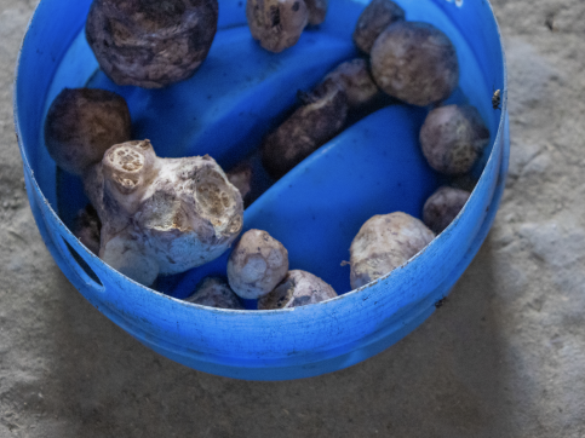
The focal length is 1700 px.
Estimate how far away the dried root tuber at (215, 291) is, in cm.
100.4
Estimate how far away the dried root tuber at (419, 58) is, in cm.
104.6
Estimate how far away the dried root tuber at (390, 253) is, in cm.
98.9
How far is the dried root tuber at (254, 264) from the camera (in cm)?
98.5
